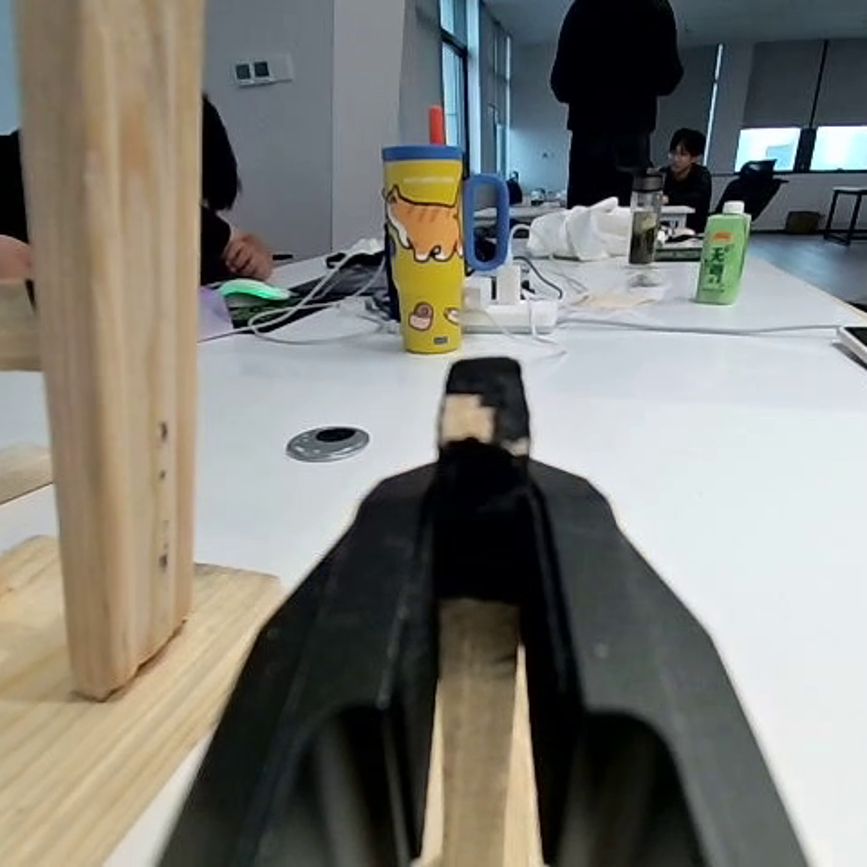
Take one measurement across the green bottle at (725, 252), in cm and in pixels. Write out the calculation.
Actual size ≈ 6.0 cm
Opposite edges: (702, 249), (745, 256)
Size in the image = √((745 - 702)² + (256 - 249)²) = 44 px
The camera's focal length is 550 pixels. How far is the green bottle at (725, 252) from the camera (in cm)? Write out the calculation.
Depth = focal length · actual size / size in the image = 550 · 6.0 / 44 = 75.0 cm
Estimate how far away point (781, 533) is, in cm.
26.6
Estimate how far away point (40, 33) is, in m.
0.11
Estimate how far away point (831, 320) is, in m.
0.66
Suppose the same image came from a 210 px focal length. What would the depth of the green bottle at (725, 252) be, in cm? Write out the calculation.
Depth = focal length · actual size / size in the image = 210 · 6.0 / 44 = 28.6 cm
